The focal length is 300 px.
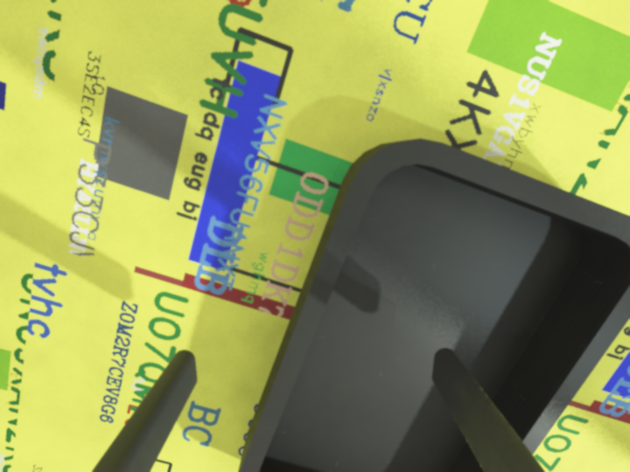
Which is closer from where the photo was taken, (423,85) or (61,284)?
(423,85)

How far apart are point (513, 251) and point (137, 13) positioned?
163 mm

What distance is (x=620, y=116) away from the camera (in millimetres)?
111

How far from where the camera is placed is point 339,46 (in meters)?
0.105

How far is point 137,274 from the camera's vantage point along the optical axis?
0.416ft

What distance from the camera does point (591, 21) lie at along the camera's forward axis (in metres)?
0.103

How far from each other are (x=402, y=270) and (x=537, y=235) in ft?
0.180

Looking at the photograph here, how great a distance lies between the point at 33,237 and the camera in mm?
122

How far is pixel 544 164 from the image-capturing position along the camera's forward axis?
0.115 metres

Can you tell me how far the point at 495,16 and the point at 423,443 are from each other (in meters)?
0.182

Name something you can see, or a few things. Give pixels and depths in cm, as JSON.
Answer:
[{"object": "tray", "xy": [430, 296], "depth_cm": 12.6}]

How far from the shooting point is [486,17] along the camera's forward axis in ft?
0.336

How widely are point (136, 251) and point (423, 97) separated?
0.417 ft

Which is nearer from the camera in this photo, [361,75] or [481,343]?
[361,75]

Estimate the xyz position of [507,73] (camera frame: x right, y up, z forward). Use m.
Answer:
(0.068, 0.058, 0.107)

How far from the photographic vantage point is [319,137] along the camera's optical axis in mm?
112

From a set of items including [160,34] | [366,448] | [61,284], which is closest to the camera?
[160,34]

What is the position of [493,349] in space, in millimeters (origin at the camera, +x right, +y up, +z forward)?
(79, -50, 133)
